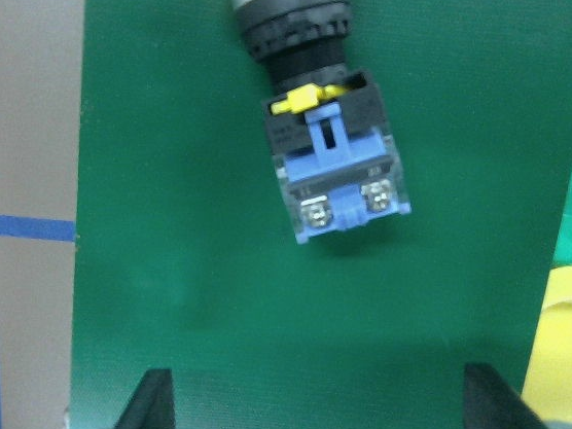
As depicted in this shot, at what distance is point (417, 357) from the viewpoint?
157mm

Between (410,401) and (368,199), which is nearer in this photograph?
(368,199)

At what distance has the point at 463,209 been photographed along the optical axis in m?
0.147

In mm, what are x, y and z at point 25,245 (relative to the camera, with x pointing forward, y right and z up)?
(224, -123, -15)

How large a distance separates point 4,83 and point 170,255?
12.7cm

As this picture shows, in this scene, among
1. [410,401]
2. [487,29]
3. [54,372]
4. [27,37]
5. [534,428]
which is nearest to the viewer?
[534,428]

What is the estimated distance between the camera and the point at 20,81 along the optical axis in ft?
0.685

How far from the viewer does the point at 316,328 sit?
0.156m

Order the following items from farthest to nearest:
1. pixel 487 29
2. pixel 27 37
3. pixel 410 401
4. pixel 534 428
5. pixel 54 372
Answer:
pixel 54 372 > pixel 27 37 > pixel 410 401 > pixel 487 29 > pixel 534 428

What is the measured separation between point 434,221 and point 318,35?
68mm

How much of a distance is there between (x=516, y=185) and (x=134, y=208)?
117 millimetres

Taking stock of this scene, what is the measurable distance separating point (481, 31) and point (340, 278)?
0.084 metres

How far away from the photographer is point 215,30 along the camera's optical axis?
0.137 metres

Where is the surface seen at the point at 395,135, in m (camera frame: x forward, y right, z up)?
(0.143, 0.033, 0.024)

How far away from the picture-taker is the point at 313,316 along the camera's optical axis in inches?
6.10

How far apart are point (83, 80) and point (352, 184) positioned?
0.277 ft

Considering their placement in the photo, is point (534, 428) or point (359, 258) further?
point (359, 258)

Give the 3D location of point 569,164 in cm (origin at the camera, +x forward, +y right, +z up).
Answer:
(14.4, 8.5, 1.5)

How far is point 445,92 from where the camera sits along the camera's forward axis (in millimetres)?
141

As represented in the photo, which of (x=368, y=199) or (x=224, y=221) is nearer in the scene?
(x=368, y=199)

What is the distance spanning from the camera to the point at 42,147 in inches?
8.43

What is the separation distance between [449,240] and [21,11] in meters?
0.198

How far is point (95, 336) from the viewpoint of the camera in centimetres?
15.6
